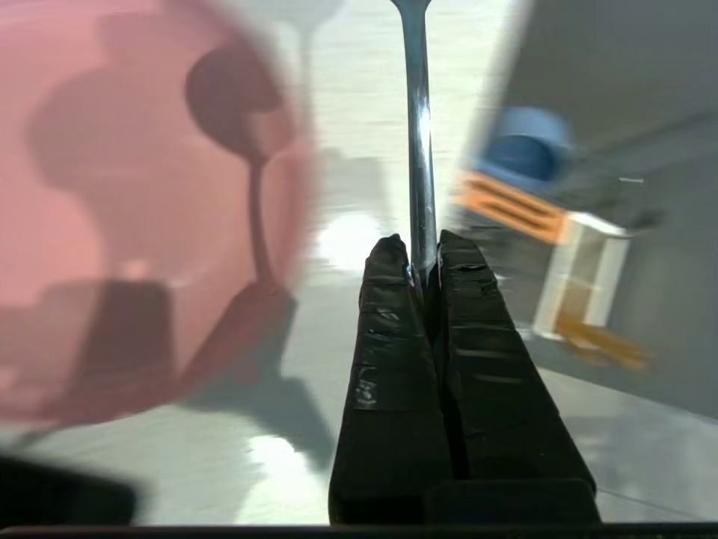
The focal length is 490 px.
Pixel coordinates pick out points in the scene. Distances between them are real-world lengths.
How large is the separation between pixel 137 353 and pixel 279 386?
0.068 meters

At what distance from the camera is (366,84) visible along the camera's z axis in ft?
0.858

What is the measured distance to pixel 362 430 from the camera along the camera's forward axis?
7.6 cm

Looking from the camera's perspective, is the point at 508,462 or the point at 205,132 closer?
the point at 508,462

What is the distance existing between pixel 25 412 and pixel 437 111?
24.2 centimetres

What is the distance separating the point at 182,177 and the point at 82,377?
3.90 inches

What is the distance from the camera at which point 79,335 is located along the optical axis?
0.219 metres

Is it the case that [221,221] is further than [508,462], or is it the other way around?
[221,221]

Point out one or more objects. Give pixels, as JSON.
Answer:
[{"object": "spoon", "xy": [419, 150]}]

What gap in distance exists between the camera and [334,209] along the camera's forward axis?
0.845ft

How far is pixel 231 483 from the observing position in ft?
0.792

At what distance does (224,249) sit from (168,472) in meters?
0.111

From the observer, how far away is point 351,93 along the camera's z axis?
260 mm

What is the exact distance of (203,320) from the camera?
0.227 meters

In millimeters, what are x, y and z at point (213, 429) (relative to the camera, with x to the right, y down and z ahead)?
(-72, 79, 240)

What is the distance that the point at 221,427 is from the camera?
0.241 m

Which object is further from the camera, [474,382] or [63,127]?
[63,127]

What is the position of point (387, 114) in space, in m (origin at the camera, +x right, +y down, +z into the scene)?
(0.015, -0.084, 0.264)
